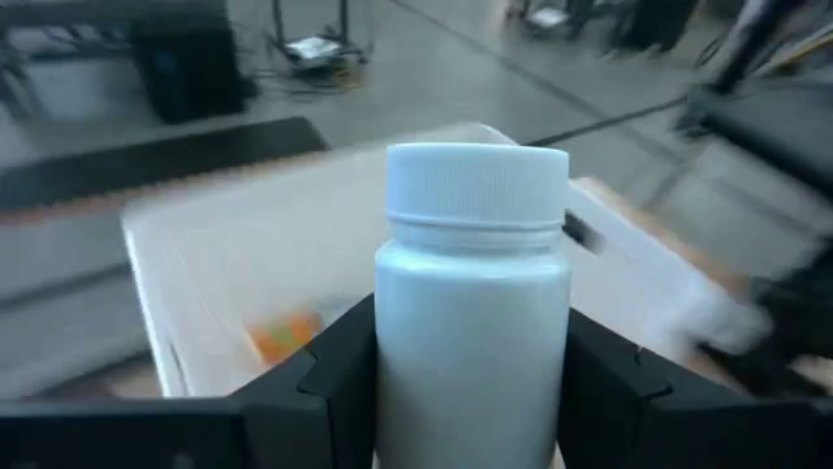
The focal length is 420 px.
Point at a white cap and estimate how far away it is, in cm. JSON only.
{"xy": [461, 184], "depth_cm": 6.4}
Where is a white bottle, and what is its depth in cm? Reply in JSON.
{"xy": [473, 271], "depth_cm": 6.6}
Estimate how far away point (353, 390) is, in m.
0.071
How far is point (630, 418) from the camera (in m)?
0.062
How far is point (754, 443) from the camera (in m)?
0.042
